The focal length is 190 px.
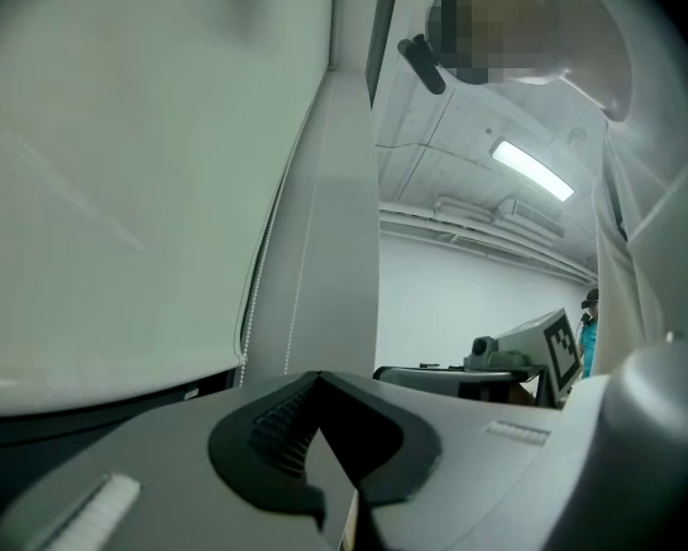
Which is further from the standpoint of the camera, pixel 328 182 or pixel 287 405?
pixel 328 182

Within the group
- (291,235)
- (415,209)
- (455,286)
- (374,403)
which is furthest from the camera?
(455,286)

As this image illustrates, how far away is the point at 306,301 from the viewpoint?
1.057 feet

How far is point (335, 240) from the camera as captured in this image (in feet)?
1.217

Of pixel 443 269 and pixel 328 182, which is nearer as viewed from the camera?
pixel 328 182

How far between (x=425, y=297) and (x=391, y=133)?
179.4 centimetres

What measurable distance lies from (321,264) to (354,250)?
0.070 meters

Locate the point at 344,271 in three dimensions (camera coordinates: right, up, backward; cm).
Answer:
(0.1, 0.8, -35.1)

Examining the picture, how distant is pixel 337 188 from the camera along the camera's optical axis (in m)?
0.422

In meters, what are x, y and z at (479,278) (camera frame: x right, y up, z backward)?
(1.934, -0.035, -2.463)

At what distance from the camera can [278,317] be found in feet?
1.002

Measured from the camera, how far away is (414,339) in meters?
2.063

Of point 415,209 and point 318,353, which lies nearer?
point 318,353

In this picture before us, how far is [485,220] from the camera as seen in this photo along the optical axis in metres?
2.121

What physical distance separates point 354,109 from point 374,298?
0.704 meters

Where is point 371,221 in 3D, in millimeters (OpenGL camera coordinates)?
(58, 113, -397)

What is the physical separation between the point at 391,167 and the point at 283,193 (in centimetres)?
184.2

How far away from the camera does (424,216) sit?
1.945m

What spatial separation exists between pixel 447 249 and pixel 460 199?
27.60 inches

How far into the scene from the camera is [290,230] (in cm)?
36.7

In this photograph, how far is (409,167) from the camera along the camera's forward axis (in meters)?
1.821

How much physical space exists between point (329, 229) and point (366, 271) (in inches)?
4.44

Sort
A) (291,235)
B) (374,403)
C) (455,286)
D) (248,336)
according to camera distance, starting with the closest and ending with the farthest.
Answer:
(374,403) < (248,336) < (291,235) < (455,286)
